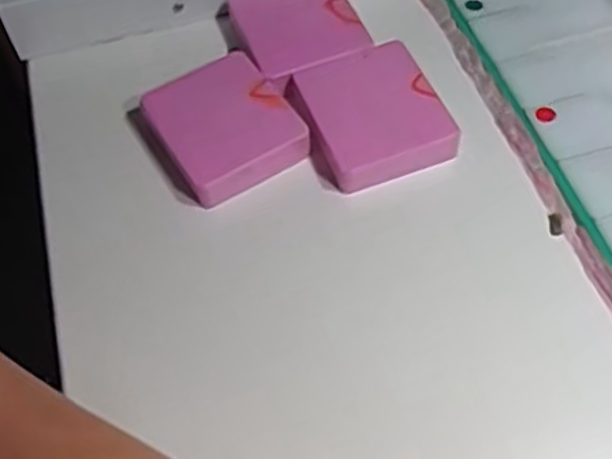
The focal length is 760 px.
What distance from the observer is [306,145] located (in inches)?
16.10

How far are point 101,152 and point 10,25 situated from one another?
3.71 inches

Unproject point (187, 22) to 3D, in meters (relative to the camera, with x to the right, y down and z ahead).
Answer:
(-0.076, -0.133, 0.482)

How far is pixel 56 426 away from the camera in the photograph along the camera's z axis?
26.7 centimetres

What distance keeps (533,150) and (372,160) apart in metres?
0.090

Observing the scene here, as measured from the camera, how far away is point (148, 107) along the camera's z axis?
421 millimetres

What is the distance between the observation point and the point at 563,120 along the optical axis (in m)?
0.416

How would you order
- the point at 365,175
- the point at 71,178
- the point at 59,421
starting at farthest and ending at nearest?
the point at 71,178
the point at 365,175
the point at 59,421

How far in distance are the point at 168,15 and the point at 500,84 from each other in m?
0.206

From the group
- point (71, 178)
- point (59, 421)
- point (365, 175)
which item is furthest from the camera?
point (71, 178)

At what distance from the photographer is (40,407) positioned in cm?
27.6

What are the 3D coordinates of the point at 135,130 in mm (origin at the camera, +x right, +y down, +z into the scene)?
(-101, -59, 443)

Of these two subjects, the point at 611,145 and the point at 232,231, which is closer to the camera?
the point at 611,145

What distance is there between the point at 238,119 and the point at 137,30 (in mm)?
116

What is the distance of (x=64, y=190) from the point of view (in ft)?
1.638

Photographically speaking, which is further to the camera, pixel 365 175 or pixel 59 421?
pixel 365 175

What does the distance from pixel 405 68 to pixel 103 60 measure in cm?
19.7

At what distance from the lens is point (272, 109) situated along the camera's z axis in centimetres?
41.3

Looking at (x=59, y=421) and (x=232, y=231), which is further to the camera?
(x=232, y=231)

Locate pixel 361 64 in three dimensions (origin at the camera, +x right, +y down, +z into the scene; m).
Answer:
(0.031, -0.093, 0.430)

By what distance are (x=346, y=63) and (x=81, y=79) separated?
0.180 m

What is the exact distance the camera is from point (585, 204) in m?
0.391

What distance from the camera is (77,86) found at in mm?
494
